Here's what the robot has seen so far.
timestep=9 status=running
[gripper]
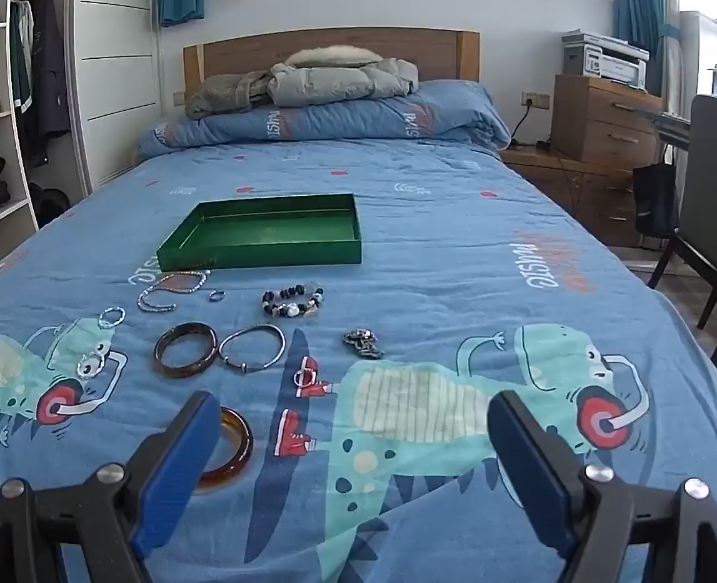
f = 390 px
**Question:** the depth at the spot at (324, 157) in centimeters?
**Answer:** 115.0 centimeters

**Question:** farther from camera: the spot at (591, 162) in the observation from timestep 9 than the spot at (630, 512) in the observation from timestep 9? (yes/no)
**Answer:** yes

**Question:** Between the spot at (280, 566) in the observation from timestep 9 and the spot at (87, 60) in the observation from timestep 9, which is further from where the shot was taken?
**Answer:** the spot at (87, 60) in the observation from timestep 9

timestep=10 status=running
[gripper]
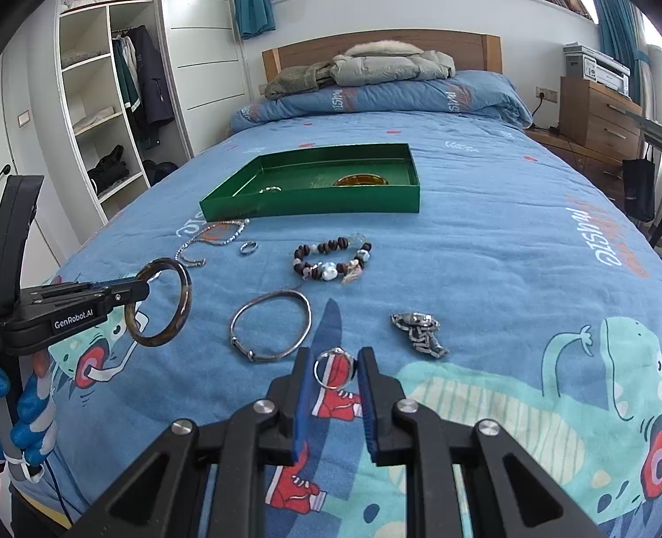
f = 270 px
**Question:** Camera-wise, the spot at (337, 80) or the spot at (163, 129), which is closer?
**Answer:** the spot at (337, 80)

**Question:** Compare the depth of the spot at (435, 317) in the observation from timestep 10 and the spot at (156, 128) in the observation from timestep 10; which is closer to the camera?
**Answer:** the spot at (435, 317) in the observation from timestep 10

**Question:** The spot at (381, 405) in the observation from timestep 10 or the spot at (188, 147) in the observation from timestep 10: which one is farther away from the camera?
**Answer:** the spot at (188, 147) in the observation from timestep 10

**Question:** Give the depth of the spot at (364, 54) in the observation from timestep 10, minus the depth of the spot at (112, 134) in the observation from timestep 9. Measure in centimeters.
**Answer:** -40.5 centimeters

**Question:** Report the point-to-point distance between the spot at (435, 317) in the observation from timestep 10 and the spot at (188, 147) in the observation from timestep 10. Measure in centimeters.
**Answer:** 170.5 centimeters

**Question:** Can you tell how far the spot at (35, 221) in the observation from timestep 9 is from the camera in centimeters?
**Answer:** 114.6 centimeters

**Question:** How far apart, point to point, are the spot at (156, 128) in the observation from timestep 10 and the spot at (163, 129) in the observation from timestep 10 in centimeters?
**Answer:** 6.2 centimeters

